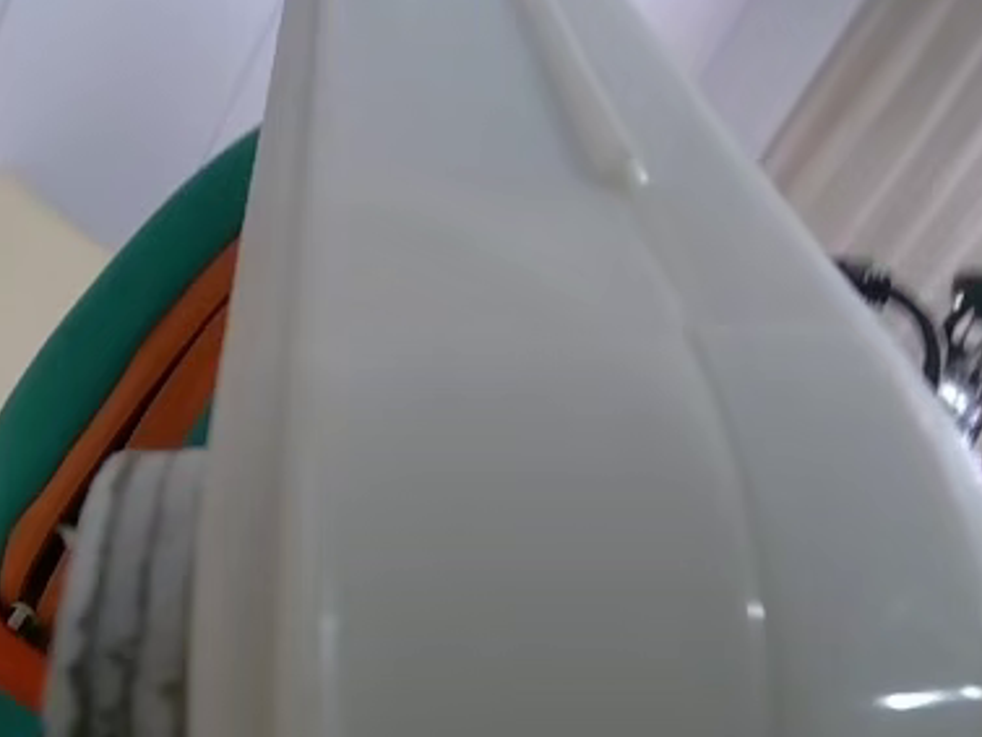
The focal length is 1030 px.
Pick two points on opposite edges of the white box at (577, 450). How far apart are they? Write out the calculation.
True size ≈ 5.0 cm
Opposite edges: (212, 450), (967, 450)
Size in pixels = 967 - 212 = 755 px
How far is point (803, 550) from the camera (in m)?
0.06
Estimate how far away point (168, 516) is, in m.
0.07
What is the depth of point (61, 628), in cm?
6.4
